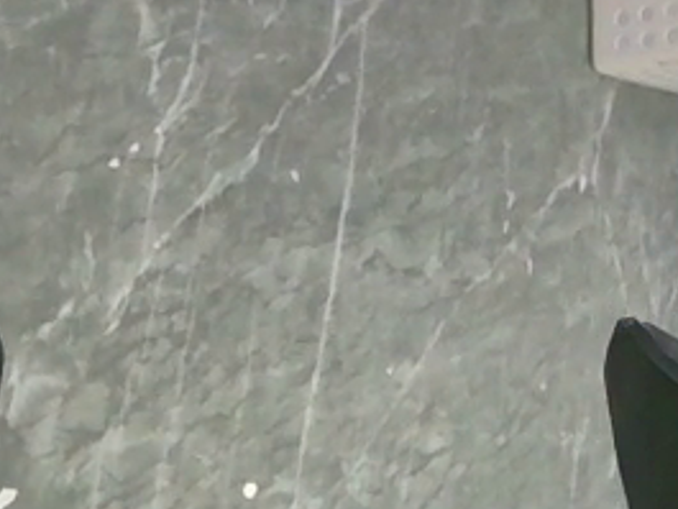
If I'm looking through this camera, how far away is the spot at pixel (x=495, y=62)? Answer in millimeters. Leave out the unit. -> 582
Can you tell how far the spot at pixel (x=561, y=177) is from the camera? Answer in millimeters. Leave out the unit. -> 633
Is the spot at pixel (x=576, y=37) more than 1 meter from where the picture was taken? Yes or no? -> No.
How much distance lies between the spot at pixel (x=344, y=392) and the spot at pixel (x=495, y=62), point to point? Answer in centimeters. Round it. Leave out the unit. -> 20
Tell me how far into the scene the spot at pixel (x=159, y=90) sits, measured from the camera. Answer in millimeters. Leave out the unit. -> 415
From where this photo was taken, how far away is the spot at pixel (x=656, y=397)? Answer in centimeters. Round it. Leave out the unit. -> 12
